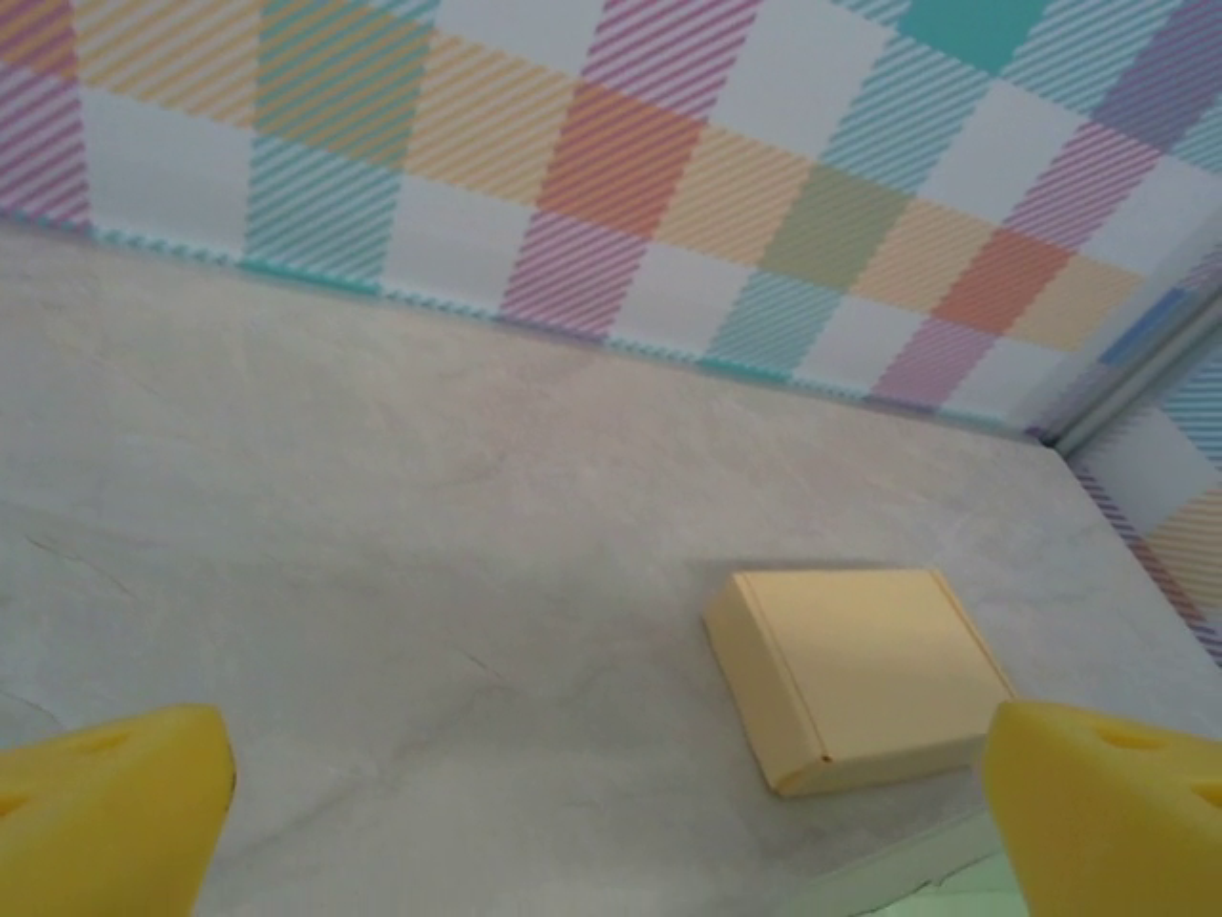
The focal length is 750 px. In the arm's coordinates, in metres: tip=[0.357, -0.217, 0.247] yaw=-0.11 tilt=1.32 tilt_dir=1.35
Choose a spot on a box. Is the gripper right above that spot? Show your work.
Box: pixel (863, 677)
Going straight down, the gripper lands: below the image
Offset right in the image ≈ 0.216 m
Offset up in the image ≈ 0.161 m
Image right, in the arm's axes = (cos(yaw), sin(yaw)) = (cos(-0.11), sin(-0.11)) = (0.994, -0.110)
Image up, in the arm's axes = (-sin(yaw), cos(yaw)) = (0.110, 0.994)
Move = offset right · image right + offset up · image up = 0.216 · (0.994, -0.110) + 0.161 · (0.110, 0.994) = (0.232, 0.136) m
Target = tip + move = (0.357, -0.217) + (0.232, 0.136) = (0.589, -0.081) m
Distance to move = √(0.232² + 0.136²) = 0.269 m
Lined up (within 0.02 m)? 0.269 ≥ 0.02, so no
